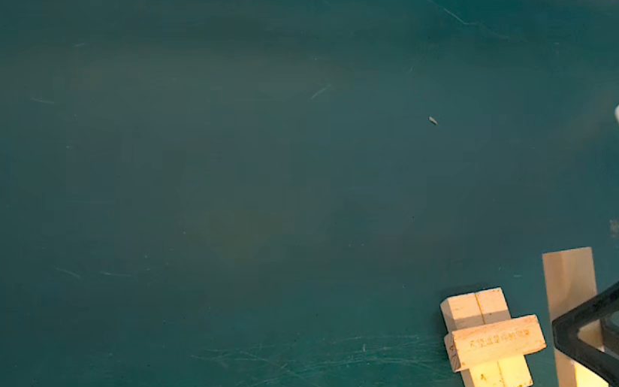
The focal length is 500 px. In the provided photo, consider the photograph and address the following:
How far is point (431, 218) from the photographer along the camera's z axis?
1.326ft

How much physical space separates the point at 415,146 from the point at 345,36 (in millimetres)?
115

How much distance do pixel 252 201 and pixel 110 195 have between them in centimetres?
8.5

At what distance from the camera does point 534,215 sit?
0.426 metres

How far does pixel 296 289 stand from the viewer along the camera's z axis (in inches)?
13.99

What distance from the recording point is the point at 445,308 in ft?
1.183

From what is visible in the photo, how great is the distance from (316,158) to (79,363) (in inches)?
7.84

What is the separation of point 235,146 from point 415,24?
0.727ft

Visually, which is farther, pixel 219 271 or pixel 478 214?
pixel 478 214

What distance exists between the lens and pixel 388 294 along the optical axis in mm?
365

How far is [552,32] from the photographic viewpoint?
0.553 m

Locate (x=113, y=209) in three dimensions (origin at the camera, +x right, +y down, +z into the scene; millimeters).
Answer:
(-117, 13, 363)

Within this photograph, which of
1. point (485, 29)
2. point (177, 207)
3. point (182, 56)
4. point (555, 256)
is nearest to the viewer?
point (555, 256)

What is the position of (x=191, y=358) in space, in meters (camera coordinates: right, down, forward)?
(-0.069, 0.095, 0.324)

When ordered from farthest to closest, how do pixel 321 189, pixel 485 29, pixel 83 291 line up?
1. pixel 485 29
2. pixel 321 189
3. pixel 83 291

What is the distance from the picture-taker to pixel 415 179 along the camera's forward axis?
1.377ft

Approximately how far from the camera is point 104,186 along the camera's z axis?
0.370 m

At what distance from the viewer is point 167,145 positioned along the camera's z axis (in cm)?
39.2

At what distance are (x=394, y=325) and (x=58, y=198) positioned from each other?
0.731 ft

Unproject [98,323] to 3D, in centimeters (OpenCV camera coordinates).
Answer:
(-11.8, 7.3, 32.7)

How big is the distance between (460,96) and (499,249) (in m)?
0.147

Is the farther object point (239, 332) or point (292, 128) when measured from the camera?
point (292, 128)

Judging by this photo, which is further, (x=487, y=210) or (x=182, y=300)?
(x=487, y=210)
